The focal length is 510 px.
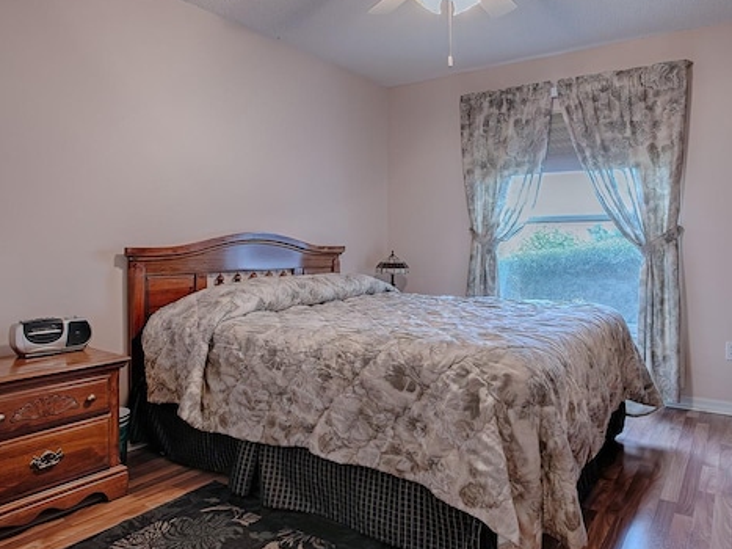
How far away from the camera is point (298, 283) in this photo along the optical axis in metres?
3.17

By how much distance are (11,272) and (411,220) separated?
10.2 feet

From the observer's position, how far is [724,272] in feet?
11.0

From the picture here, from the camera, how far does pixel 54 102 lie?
2.62 meters

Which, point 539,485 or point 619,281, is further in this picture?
point 619,281

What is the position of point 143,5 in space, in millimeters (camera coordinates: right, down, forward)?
(-1266, -1539, 2964)

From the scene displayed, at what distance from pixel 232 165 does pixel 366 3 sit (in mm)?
1344

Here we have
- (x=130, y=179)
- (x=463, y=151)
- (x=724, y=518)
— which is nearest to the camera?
(x=724, y=518)

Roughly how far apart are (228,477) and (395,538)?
104cm

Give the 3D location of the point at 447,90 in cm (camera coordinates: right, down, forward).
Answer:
(73, -164, 448)

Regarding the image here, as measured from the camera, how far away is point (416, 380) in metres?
1.85

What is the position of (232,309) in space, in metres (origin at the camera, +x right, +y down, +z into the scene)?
(-0.67, 0.17, 2.66)

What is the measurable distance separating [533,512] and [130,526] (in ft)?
5.22

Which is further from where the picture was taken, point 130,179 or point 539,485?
point 130,179

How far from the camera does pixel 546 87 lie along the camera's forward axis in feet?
12.7

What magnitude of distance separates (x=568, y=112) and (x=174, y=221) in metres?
2.91

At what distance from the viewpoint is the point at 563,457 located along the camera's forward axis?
1.63 metres

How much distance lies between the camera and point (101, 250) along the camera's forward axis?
2.83 m

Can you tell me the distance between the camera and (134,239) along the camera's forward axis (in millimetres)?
2971

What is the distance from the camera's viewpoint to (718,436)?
2.96 metres

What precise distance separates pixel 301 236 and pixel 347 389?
86.4 inches

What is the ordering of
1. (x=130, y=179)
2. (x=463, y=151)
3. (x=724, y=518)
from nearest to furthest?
(x=724, y=518)
(x=130, y=179)
(x=463, y=151)

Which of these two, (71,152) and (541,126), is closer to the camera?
(71,152)
